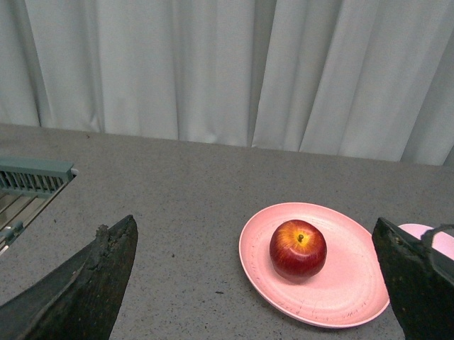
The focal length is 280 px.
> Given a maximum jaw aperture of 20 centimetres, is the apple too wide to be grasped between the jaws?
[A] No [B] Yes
A
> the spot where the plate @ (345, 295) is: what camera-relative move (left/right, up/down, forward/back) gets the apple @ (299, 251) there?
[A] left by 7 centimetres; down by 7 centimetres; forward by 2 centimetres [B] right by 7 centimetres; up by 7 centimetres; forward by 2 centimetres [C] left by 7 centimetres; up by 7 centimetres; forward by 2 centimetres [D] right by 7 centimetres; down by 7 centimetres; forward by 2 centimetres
D
